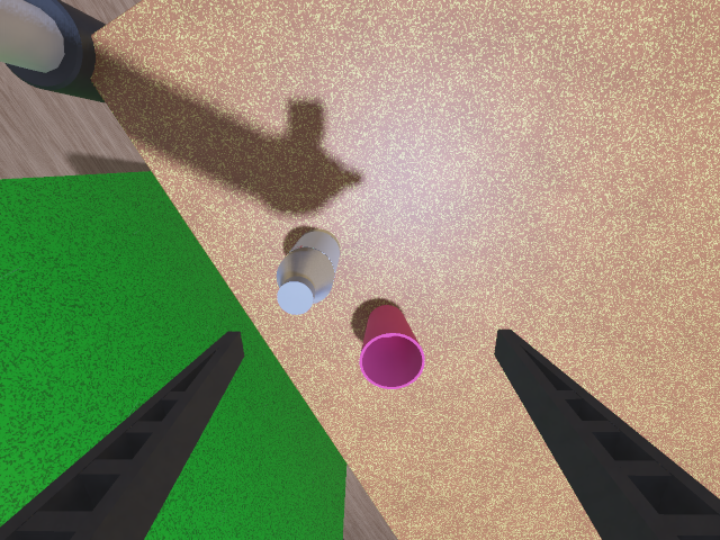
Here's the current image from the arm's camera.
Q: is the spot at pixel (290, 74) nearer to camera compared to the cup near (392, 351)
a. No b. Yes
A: b.
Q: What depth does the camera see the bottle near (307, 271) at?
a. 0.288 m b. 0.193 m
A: a.
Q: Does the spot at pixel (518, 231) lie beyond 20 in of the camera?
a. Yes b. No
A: b.
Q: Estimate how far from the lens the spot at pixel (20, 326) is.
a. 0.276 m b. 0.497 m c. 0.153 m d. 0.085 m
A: b.
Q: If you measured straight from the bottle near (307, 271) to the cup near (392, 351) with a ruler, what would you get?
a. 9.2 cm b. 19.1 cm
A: b.
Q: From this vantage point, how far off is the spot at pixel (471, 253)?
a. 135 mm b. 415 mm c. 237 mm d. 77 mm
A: b.
